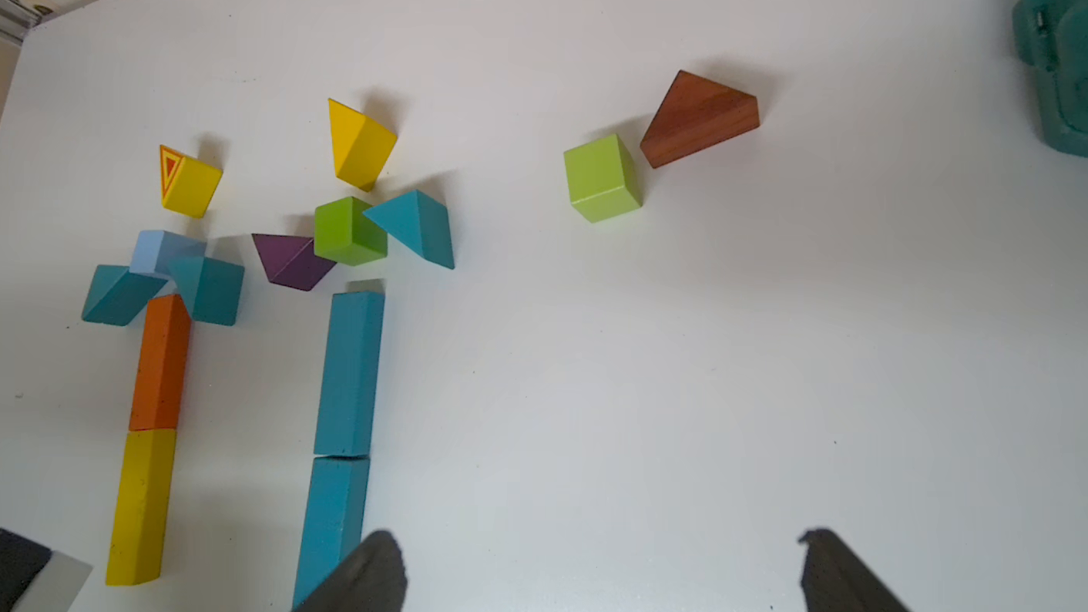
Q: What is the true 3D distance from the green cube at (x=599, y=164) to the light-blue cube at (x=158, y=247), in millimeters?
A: 337 mm
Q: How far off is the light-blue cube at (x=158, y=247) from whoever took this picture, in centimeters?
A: 37.3 cm
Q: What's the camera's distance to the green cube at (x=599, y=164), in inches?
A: 10.5 in
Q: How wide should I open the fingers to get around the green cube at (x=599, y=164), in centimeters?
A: 3.5 cm
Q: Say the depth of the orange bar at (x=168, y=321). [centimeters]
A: 37.3 cm
